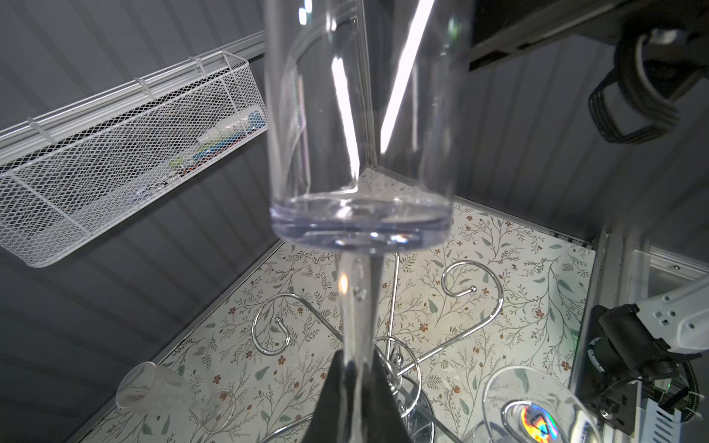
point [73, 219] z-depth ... 32.1 centimetres
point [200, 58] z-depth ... 45.7 centimetres
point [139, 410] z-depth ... 34.5 centimetres
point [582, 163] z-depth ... 55.7 centimetres
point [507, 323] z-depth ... 51.6 centimetres
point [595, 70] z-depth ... 45.5 centimetres
